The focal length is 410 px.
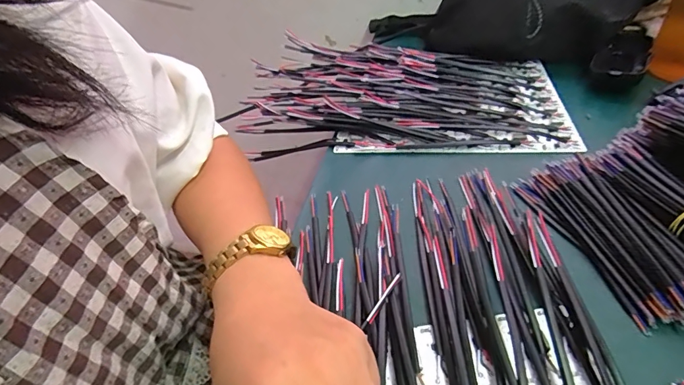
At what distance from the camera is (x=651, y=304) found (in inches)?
9.89

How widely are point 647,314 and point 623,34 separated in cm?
39.7

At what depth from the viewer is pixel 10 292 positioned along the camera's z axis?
173mm

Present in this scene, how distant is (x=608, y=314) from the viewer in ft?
0.865

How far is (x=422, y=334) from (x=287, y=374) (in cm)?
11.5

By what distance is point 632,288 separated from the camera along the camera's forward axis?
0.264m

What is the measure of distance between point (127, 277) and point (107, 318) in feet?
0.081

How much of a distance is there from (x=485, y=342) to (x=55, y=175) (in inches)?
9.92

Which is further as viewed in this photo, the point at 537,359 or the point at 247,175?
the point at 247,175

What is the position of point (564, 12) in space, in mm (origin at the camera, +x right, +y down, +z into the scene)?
(272, -220, 502)

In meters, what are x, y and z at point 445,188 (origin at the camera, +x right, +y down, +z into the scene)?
(0.091, -0.003, 0.361)

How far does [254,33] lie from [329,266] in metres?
0.547

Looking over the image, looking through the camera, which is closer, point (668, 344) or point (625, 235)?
point (668, 344)

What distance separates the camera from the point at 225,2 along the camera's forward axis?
69.3 centimetres

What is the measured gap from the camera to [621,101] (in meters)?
0.440

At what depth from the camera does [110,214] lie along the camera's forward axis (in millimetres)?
221

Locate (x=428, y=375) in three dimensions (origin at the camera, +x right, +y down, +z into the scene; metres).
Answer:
(0.050, 0.106, 0.238)

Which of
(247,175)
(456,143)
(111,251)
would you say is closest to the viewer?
(111,251)

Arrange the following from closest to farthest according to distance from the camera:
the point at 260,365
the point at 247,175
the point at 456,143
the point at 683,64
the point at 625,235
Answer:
the point at 260,365, the point at 625,235, the point at 247,175, the point at 456,143, the point at 683,64

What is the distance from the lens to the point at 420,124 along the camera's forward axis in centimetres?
42.4

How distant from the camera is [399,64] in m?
0.505

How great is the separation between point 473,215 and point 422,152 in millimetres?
101

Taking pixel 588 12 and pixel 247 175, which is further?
pixel 588 12
